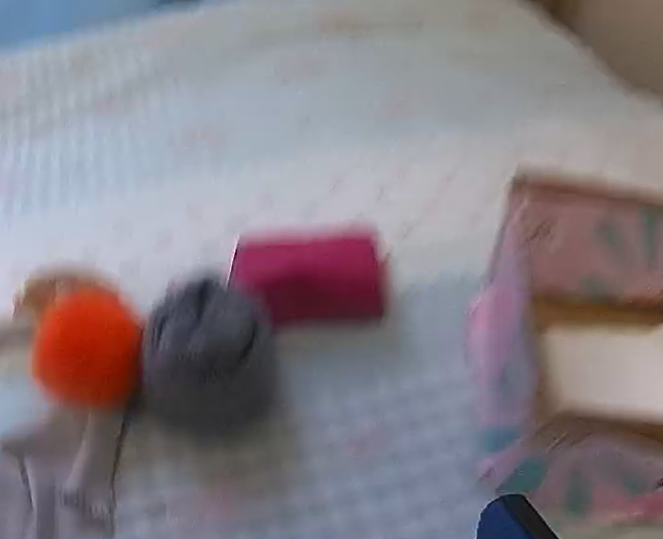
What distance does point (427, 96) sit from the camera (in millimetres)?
597

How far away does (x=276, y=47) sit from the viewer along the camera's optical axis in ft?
2.132

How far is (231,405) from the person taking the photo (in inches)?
12.17

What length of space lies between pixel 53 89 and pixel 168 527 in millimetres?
508

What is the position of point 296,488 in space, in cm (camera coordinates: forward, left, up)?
(31.1, 1.7, -12.2)

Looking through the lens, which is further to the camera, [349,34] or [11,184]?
[349,34]

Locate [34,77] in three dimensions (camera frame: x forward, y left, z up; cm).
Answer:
(60.0, 33.6, 23.5)

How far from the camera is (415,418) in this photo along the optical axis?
346 millimetres

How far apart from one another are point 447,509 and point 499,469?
37mm

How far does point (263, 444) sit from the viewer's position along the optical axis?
329 mm

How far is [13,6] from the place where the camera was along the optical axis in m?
0.811

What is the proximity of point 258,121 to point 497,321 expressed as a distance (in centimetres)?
32.2

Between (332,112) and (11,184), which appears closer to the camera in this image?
(11,184)

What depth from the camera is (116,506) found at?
0.966 ft

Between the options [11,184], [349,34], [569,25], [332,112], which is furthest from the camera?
[569,25]

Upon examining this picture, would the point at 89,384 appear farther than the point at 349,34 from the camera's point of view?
No

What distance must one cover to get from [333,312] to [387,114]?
27.1 centimetres

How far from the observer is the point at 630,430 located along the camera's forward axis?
0.228 m

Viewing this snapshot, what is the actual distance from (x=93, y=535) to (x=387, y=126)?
435 millimetres

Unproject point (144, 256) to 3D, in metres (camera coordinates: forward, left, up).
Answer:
(0.430, 0.141, 0.011)

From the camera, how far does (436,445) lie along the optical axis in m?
0.333

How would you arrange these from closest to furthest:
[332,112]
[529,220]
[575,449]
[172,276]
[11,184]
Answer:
1. [575,449]
2. [529,220]
3. [172,276]
4. [11,184]
5. [332,112]

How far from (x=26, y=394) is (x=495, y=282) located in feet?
1.019
